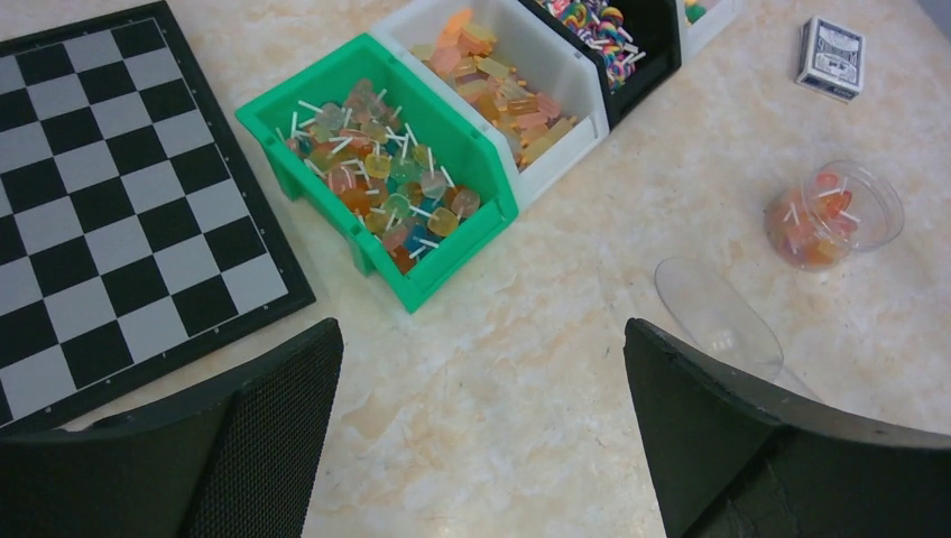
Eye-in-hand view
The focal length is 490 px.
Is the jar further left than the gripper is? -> No
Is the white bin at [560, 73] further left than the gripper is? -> No
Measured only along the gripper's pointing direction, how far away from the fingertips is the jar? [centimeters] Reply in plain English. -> Looking down the gripper's axis, the fingertips are behind the jar by 21.2 centimeters.
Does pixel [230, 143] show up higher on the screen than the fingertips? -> Yes.
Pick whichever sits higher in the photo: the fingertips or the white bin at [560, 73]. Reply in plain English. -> In the photo, the white bin at [560, 73] appears higher than the fingertips.
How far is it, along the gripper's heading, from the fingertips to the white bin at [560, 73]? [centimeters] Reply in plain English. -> Projected onto the approach axis, the distance from the fingertips to the white bin at [560, 73] comes to 31.2 centimeters.
